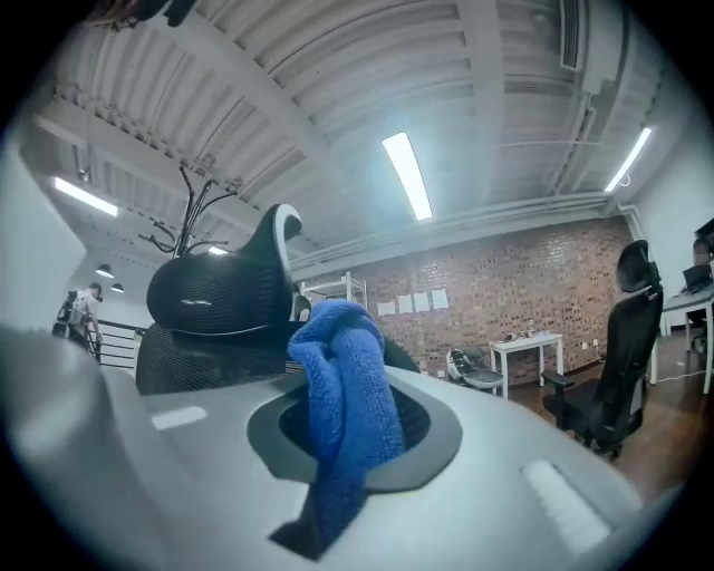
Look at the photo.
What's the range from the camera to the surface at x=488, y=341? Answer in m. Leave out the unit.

1.88

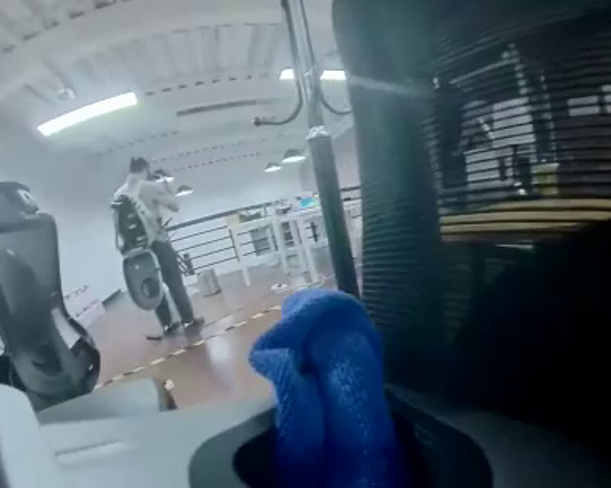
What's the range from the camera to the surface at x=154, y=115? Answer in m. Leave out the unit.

3.40

